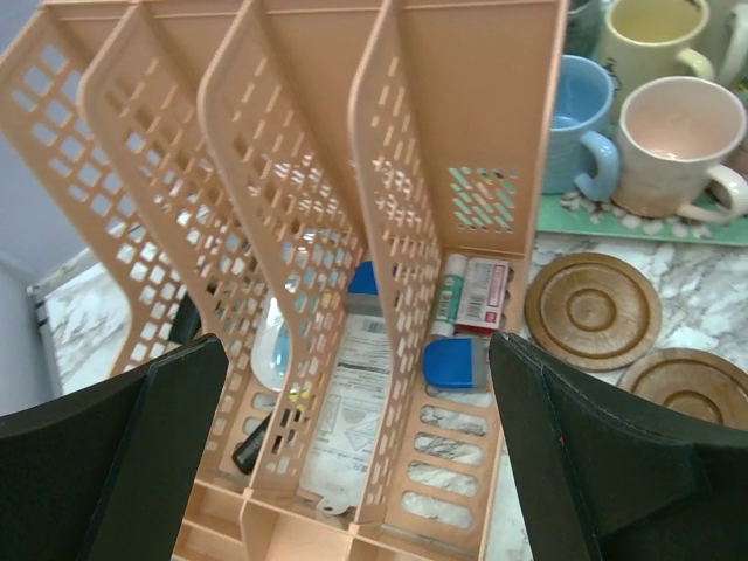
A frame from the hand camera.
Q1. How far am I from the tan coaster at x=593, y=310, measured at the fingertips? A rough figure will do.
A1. Approx. 318 mm

